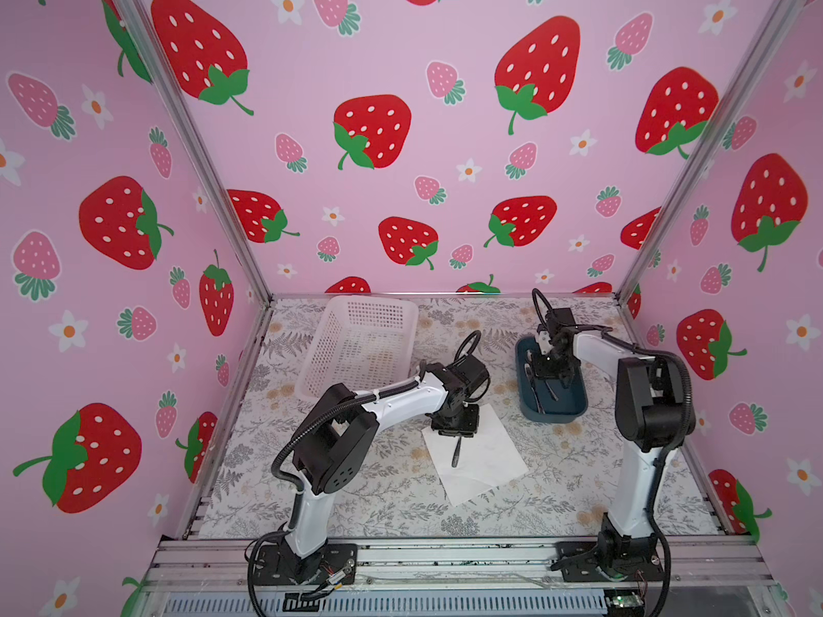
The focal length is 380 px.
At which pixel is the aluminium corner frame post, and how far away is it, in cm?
(231, 199), 100.8 cm
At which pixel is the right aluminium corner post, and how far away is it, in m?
(674, 223), 1.039 m
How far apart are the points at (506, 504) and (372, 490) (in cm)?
30.2
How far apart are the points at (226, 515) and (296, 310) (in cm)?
61.1
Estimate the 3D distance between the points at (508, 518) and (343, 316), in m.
0.68
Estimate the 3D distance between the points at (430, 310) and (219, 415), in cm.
67.1
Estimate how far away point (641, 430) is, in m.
0.56
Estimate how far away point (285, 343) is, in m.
1.12
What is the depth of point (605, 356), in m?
0.67
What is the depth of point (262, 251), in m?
1.14
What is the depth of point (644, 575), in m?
0.74
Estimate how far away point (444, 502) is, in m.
0.83
